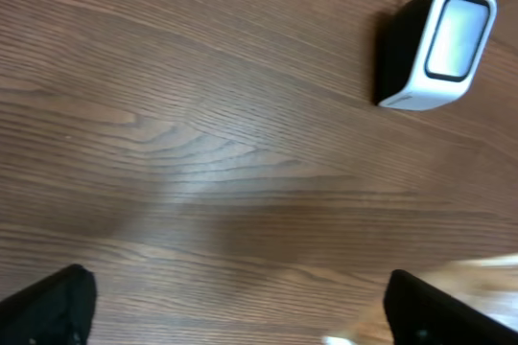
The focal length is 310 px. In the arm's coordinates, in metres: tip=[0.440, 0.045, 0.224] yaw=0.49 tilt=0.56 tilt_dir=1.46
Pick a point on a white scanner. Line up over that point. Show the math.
White scanner: at (436, 48)
Spot straight below the gripper: (158, 204)
Offset right in the image ~ 0.279 m
Offset up in the image ~ 0.168 m
Image right, in the arm's axes = (cos(yaw), sin(yaw)) = (cos(0.49), sin(0.49)) = (0.882, 0.471)
Image up, in the arm's axes = (-sin(yaw), cos(yaw)) = (-0.471, 0.882)
Move = offset right * image right + offset up * image up = 0.279 * (0.882, 0.471) + 0.168 * (-0.471, 0.882) = (0.167, 0.280) m
Target = tip + move = (0.440, 0.045) + (0.167, 0.280) = (0.607, 0.325) m
Length of the move = sqrt(0.167**2 + 0.280**2) = 0.326 m
Lined up before moving (within 0.02 m)? 0.326 >= 0.02, so no
